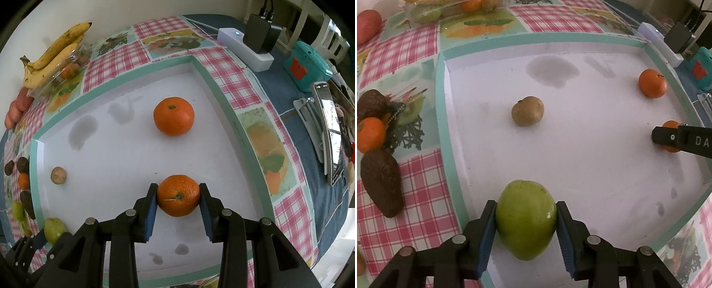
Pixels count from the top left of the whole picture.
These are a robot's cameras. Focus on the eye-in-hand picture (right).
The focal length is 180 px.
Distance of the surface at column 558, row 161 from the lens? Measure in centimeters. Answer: About 14.7 cm from the camera.
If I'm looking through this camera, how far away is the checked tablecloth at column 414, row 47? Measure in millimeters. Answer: 179 mm from the camera.
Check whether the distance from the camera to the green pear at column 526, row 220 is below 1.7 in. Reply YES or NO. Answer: NO.
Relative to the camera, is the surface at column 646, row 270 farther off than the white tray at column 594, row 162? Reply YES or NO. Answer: NO.
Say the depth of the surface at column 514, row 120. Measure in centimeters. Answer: The camera is 14.8 cm from the surface at column 514, row 120.
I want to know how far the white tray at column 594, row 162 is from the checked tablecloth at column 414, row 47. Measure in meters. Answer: About 0.259 m.
